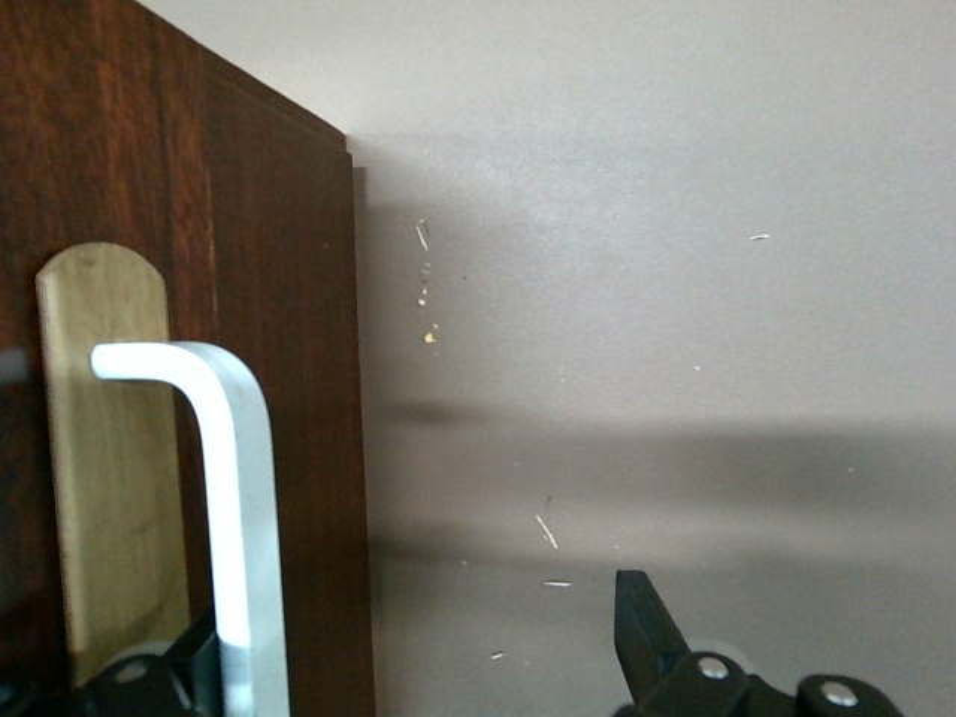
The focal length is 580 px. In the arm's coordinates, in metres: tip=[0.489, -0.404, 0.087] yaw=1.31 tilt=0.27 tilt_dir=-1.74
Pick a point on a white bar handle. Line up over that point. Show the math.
White bar handle: pixel (247, 510)
Going straight down, the gripper lands at: (517, 480)
Offset right in the picture ≈ -0.021 m
Offset up in the picture ≈ 0.040 m, ignoring height (the point only appears below the landing spot because of the viewpoint)
Picture right, in the arm's axes = (cos(yaw), sin(yaw)) = (cos(1.31), sin(1.31)) = (0.258, 0.966)
Picture up, in the arm's axes = (-sin(yaw), cos(yaw)) = (-0.966, 0.258)
Move = offset right × picture right + offset up × picture up = -0.021 × (0.258, 0.966) + 0.040 × (-0.966, 0.258) = (-0.044, -0.010) m
New position = tip + move = (0.489, -0.404) + (-0.044, -0.010) = (0.445, -0.414) m
Distance to move = √((-0.044)² + (-0.010)²) = 0.045 m
Lined up before the move (within 0.02 m)? 0.045 ≥ 0.02, so no
